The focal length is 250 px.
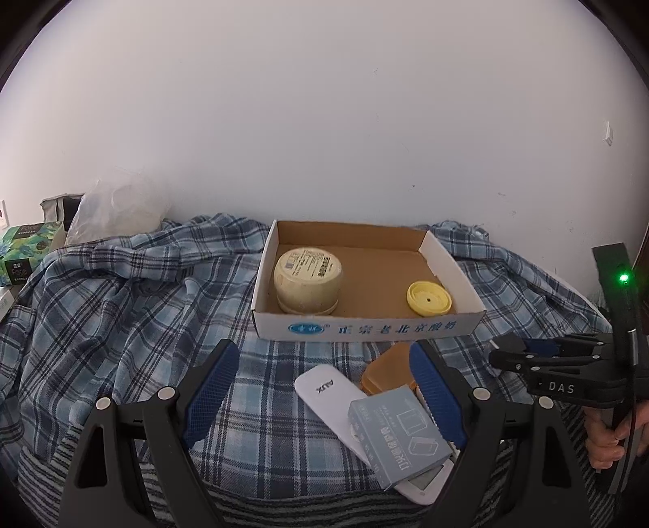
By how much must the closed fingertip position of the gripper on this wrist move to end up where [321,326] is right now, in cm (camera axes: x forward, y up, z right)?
(8.5, -1.1, -0.2)

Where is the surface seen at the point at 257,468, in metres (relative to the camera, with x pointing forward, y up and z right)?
(0.130, -0.135, -0.046)

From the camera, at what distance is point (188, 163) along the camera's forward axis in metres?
0.34

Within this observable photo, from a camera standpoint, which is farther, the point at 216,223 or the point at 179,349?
the point at 216,223

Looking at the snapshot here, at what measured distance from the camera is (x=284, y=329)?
21.7 cm

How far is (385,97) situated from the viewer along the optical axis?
1.060 feet

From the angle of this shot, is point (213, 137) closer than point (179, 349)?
No

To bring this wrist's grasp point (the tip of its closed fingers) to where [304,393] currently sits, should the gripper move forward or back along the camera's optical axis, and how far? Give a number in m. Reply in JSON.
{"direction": "forward", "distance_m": 0.045}

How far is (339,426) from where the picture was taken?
151 millimetres

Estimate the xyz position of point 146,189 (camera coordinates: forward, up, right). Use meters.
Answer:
(0.303, 0.133, -0.279)

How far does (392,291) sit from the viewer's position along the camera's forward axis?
1.000ft

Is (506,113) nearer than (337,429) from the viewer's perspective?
No

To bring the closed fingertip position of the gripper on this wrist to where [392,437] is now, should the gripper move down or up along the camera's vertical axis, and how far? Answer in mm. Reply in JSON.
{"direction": "down", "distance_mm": 64}

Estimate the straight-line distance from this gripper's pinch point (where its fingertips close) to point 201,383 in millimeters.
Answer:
72

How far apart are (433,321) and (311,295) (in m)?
0.12

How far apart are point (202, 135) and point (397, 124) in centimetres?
32.2

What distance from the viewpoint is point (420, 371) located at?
0.310 ft

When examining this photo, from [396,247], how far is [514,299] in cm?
21.0

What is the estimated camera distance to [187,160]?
33.7cm

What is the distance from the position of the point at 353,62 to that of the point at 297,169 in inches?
8.09

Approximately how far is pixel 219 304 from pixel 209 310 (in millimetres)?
15

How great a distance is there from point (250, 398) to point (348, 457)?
0.294 ft

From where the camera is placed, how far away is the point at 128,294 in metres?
0.22

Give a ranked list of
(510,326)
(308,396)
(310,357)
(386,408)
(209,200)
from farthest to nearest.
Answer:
(209,200), (510,326), (310,357), (308,396), (386,408)

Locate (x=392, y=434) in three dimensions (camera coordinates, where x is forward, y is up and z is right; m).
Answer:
(0.124, -0.097, 0.042)

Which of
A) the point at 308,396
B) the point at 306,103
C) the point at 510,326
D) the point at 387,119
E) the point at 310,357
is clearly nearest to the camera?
the point at 308,396

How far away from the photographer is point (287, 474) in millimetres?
129
